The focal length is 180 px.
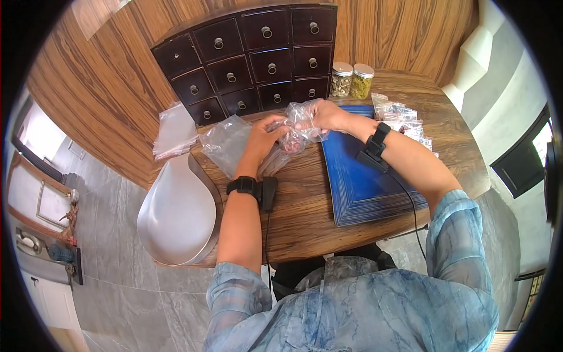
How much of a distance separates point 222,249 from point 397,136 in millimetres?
373

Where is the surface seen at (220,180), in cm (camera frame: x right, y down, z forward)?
(-15.4, -0.6, 42.9)

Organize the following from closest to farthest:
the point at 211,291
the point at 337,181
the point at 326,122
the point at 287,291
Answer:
the point at 211,291 < the point at 326,122 < the point at 337,181 < the point at 287,291

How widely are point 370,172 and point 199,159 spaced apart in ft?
1.503

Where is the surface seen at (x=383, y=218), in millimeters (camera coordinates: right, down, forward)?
(222, 80, 351)

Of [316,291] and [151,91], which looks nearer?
[316,291]

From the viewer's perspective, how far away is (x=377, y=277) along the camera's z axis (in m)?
0.253

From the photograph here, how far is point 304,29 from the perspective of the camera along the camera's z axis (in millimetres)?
272

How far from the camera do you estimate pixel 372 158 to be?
32.6 centimetres

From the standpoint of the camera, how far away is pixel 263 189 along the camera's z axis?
36.7cm

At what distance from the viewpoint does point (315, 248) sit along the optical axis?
1.152 ft

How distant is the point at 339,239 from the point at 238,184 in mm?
236

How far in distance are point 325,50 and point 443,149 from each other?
457 mm

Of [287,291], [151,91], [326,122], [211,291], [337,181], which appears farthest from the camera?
[151,91]

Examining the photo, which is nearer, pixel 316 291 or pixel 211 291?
pixel 211 291

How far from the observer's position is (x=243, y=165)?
0.365m

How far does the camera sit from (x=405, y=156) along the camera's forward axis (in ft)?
0.826

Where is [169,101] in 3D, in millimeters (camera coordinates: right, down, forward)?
(-495, -353, 611)

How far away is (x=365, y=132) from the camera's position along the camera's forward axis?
0.297 m

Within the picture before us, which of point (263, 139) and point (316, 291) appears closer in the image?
point (316, 291)

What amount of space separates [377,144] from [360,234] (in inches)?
7.45

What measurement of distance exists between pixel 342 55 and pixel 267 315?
84.9 cm

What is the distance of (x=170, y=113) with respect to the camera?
521 mm
